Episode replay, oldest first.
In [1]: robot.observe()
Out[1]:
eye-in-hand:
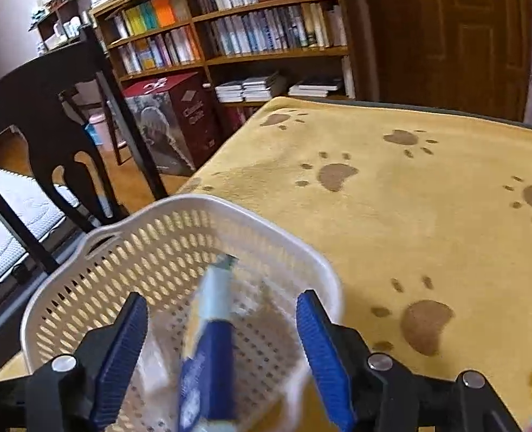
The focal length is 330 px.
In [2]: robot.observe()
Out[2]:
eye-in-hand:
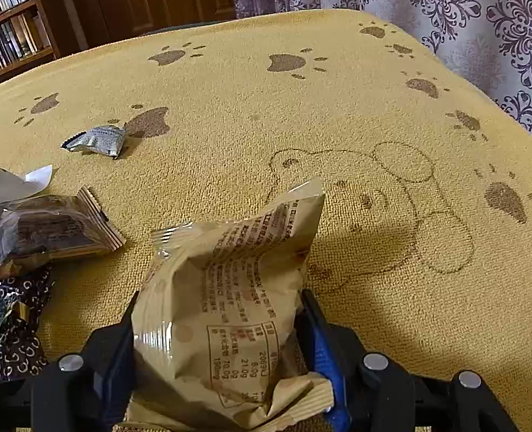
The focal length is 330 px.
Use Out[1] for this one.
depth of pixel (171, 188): 72 inches
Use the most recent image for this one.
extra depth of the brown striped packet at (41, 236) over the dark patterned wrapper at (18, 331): 1 inch
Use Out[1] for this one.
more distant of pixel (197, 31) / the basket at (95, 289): Pixel (197, 31)
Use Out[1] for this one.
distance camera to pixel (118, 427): 6 inches
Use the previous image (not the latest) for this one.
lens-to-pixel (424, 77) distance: 55 inches
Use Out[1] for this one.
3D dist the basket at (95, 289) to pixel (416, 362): 9 inches
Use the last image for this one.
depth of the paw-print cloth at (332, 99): 9 inches
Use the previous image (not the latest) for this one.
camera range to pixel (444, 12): 45 inches
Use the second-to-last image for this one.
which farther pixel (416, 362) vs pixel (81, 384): Pixel (416, 362)
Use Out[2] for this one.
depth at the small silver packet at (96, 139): 8 inches
